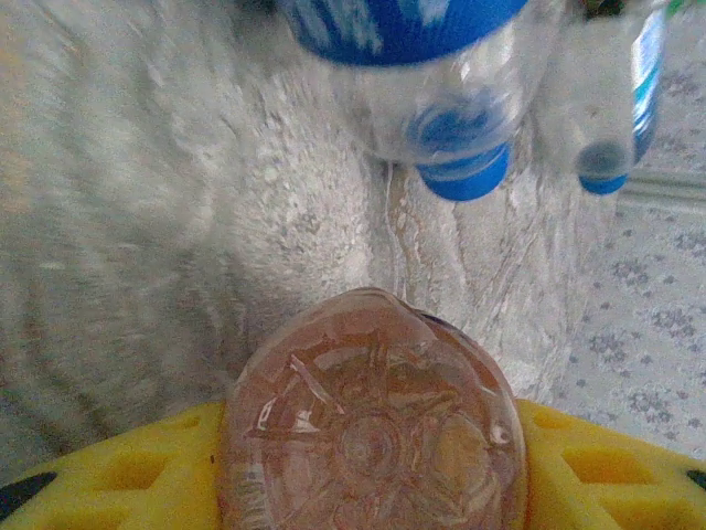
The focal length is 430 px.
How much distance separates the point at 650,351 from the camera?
0.567 m

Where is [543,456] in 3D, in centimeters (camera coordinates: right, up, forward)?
(3.0, -3.1, 6.9)

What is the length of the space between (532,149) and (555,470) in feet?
0.748

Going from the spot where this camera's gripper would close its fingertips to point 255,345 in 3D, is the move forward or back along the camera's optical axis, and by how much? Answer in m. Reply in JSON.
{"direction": "forward", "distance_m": 0.025}

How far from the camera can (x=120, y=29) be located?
0.075 metres

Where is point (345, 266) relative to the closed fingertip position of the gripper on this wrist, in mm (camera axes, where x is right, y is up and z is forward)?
(-5, 35, 48)

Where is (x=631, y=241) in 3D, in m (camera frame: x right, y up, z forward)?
(0.400, 0.036, 0.628)

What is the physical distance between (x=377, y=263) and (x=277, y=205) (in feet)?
0.174

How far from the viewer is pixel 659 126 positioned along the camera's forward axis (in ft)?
1.734

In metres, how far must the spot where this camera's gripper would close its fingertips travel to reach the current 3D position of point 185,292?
0.050

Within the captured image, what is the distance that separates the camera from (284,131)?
0.108 m

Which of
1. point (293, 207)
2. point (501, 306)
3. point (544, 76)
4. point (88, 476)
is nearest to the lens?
point (88, 476)

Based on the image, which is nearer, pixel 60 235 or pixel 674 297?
pixel 60 235

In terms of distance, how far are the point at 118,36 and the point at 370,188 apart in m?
0.082

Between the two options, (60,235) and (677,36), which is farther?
(677,36)

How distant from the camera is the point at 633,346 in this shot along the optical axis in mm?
580

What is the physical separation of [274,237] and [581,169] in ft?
0.720

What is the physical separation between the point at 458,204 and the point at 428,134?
0.100 meters

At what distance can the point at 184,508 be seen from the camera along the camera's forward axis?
0.216ft

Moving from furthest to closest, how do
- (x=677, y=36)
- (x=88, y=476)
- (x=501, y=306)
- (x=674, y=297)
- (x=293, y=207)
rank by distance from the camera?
(x=674, y=297) > (x=677, y=36) > (x=501, y=306) > (x=293, y=207) > (x=88, y=476)

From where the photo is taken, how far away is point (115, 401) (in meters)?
0.090

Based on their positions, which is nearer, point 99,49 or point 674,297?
point 99,49

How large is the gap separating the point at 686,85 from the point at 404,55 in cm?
53.6

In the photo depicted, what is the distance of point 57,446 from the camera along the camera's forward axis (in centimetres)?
8.3

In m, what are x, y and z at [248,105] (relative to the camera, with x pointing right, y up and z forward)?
(-0.025, 0.037, 0.099)

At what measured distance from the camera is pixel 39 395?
3.08 inches

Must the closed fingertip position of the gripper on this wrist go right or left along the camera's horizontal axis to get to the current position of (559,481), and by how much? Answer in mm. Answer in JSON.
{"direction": "right", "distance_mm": 28}
